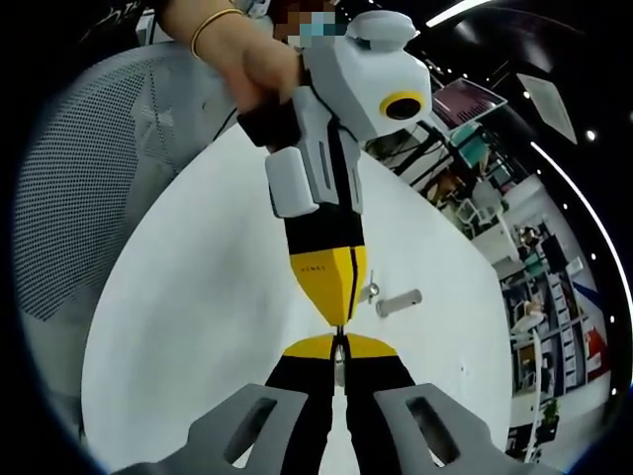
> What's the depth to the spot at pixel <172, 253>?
16.6 centimetres
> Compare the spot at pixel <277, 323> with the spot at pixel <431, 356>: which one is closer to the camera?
The spot at pixel <277, 323>
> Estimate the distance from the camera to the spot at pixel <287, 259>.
24.0 centimetres
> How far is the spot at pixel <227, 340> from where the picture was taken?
16.1 centimetres
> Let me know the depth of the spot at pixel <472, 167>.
138.3 centimetres
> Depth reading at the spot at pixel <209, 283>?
17.6 centimetres
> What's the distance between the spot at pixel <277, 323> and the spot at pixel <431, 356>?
27.2 centimetres
